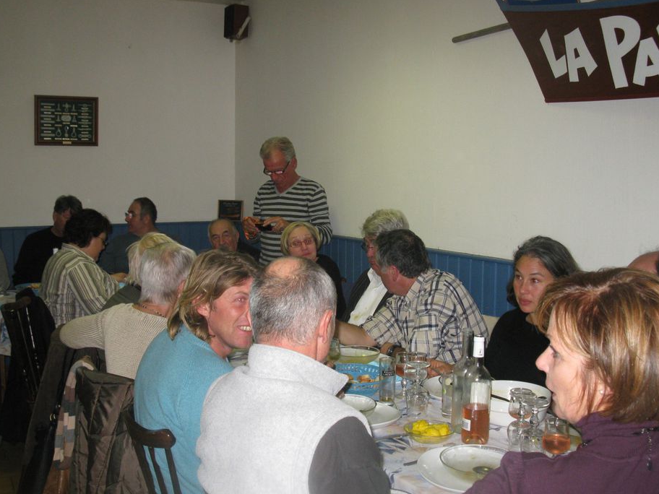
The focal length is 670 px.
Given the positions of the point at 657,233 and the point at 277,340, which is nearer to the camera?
the point at 277,340

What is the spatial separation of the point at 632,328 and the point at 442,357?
1871 mm

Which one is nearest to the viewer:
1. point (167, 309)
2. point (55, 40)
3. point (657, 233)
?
point (167, 309)

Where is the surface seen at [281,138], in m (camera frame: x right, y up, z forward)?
(-0.36, 0.81, 5.03)

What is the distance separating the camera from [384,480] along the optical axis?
46.2 inches

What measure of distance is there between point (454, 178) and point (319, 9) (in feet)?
7.25

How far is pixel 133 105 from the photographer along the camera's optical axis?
21.8 feet

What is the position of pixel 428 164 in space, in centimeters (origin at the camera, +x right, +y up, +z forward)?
(63, 53, 430)

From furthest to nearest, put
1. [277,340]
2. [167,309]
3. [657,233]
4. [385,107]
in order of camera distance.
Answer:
[385,107] → [657,233] → [167,309] → [277,340]

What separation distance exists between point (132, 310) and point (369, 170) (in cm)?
285

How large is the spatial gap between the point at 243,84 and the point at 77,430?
17.4ft

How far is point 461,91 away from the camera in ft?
13.1

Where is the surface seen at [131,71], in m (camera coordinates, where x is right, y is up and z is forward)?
(-1.94, 1.72, 6.60)

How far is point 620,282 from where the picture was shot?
1.04m

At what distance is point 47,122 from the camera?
6.31 meters

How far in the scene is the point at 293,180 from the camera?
5146mm

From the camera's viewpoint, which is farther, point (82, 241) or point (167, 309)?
point (82, 241)

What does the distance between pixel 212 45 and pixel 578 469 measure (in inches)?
259

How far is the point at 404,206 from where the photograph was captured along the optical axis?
14.9 ft

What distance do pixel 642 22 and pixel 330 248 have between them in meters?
3.19

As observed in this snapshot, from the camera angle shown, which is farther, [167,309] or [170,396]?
[167,309]

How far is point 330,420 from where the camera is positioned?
1.15m

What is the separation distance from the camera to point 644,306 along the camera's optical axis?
100 centimetres
